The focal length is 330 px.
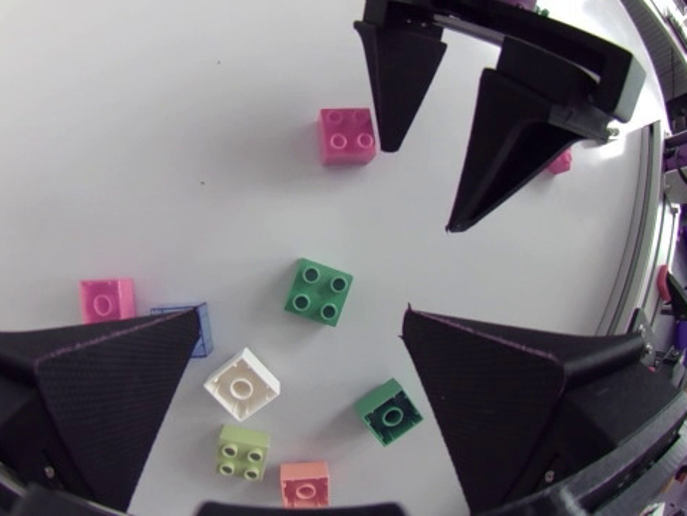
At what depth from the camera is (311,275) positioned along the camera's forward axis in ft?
0.582

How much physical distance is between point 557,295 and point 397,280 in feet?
0.507

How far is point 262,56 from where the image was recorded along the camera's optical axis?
0.192 metres

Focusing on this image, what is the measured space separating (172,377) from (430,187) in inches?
7.41

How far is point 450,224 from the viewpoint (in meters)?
0.139

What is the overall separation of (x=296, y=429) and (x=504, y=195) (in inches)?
7.23

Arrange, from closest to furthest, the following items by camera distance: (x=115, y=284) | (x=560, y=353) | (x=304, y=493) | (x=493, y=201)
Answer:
(x=560, y=353), (x=493, y=201), (x=115, y=284), (x=304, y=493)

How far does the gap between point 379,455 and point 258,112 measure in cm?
25.2

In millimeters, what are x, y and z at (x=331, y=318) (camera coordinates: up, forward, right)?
(-33, 177, -6)

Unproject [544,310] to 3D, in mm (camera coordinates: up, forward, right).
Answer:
(-46, 231, 169)

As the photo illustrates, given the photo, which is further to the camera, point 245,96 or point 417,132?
point 417,132

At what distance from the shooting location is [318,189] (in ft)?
0.650

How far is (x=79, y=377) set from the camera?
0.043 m

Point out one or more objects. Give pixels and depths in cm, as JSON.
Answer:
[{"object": "green brick", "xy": [319, 291], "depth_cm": 17.9}]

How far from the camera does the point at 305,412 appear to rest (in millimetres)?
196

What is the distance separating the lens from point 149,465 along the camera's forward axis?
0.175 metres

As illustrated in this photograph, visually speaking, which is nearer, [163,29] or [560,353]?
[560,353]

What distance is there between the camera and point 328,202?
199 mm
